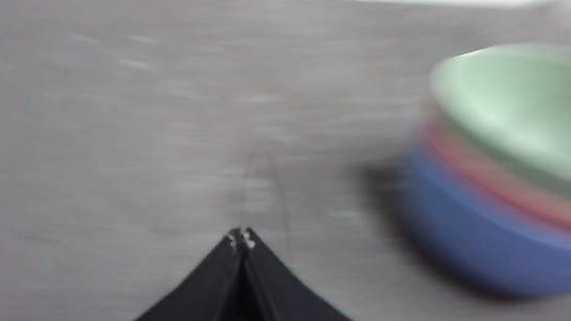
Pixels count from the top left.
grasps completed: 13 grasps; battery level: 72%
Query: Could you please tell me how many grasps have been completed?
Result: 13 grasps
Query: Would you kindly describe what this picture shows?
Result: A blurry close view of a grey surface shows a stack of green, reddish and blue bowl-like items at the right, with the dark tip of a gripper at the bottom.
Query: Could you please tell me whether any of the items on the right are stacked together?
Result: Yes, they are.
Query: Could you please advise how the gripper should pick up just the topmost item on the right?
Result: Grip it gently by its rim and lift it slowly straight up, so the items beneath it stay in place.
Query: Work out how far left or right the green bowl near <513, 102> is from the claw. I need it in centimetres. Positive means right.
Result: +19.5
